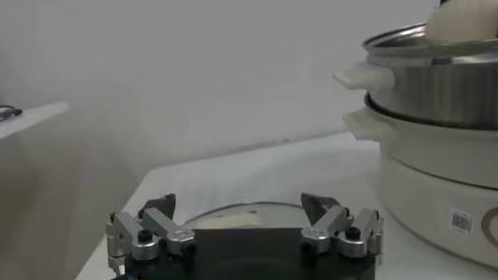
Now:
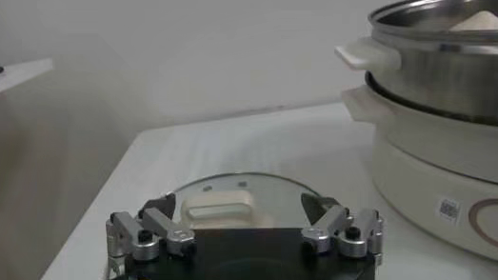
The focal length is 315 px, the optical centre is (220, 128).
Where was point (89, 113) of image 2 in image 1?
[100, 153]
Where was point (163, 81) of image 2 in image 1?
[171, 119]
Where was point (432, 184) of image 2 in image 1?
[441, 196]
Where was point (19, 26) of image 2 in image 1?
[37, 72]
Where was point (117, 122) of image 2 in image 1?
[127, 161]
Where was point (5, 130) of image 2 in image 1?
[17, 173]
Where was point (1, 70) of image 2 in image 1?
[19, 112]
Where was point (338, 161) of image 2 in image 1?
[347, 187]
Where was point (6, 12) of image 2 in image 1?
[25, 60]
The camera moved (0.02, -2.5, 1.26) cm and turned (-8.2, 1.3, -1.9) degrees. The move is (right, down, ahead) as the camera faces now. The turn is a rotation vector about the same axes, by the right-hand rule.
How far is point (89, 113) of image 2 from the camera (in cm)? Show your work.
Same point in image 1: (100, 153)
Lens distortion: small
With the camera's turn undone = (100, 153) rotated by (8.2, -1.3, 1.9) degrees = (92, 104)
Shift in y = 104 - 113 = -9 px, too small to triangulate
Depth by eye ≈ 79.0 cm
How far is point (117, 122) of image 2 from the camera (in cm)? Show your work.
Same point in image 1: (127, 161)
Lens distortion: small
With the camera's turn undone = (127, 161) rotated by (8.2, -1.3, 1.9) degrees = (119, 113)
Shift in y = 113 - 122 = -9 px, too small to triangulate
Depth by eye ≈ 79.2 cm
